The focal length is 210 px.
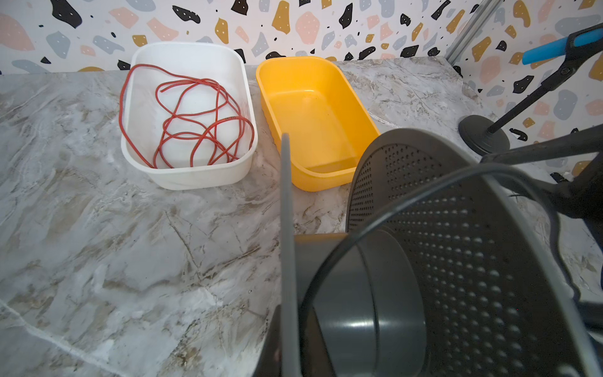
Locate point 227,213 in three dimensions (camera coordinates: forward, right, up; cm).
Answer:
(30.7, -10.2, -2.0)

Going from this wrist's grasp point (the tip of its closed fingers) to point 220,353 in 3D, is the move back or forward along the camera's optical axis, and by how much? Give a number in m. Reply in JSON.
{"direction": "forward", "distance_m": 0.142}

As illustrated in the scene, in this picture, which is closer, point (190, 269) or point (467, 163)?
point (467, 163)

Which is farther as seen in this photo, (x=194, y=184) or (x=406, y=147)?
(x=194, y=184)

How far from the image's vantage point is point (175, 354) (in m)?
0.230

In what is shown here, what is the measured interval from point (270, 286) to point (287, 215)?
0.228m

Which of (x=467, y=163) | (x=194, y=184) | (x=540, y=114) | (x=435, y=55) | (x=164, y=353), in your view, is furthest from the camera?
(x=435, y=55)

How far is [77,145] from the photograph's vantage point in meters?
0.311

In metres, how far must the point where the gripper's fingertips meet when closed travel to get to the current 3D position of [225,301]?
0.198

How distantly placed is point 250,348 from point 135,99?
0.344 meters

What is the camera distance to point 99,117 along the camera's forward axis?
338mm

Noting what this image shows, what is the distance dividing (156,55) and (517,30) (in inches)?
32.37

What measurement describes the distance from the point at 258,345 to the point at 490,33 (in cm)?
87.9

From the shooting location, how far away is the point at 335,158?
0.384 meters

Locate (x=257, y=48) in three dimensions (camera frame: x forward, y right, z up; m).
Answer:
(0.459, -0.088, 0.304)

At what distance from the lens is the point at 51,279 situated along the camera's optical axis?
0.238 metres

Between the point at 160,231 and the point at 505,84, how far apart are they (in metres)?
0.864

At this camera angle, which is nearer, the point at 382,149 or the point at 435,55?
the point at 382,149

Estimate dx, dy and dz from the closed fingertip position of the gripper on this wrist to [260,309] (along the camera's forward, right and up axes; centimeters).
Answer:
(16.8, -4.5, -7.7)

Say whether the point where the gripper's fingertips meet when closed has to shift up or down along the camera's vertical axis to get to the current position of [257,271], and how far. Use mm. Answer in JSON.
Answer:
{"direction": "down", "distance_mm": 40}

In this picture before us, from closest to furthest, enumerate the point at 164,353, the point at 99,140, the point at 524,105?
the point at 164,353, the point at 99,140, the point at 524,105

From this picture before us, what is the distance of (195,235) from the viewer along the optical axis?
28.6 cm

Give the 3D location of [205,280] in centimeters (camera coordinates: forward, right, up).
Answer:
(26.5, -11.5, -9.5)

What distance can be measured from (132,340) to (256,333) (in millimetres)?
131

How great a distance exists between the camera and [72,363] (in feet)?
0.695

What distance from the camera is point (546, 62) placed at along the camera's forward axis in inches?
19.91

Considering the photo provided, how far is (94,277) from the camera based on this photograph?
0.246 metres
